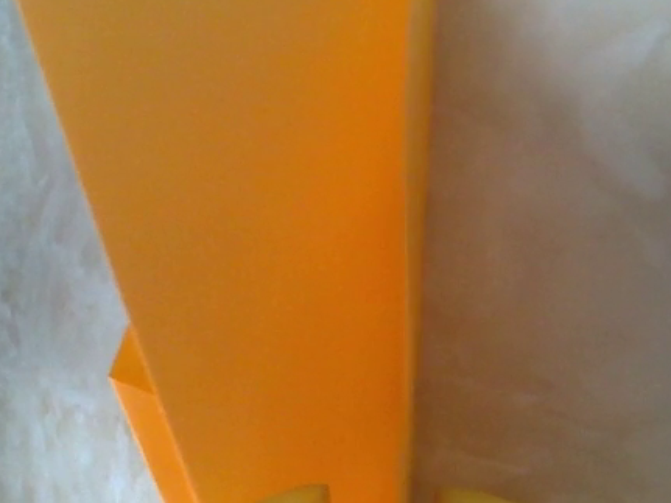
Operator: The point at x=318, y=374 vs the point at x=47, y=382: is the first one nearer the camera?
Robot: Yes
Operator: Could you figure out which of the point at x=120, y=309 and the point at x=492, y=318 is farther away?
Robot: The point at x=120, y=309
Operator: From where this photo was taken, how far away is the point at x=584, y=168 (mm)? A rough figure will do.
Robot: Around 96 millimetres
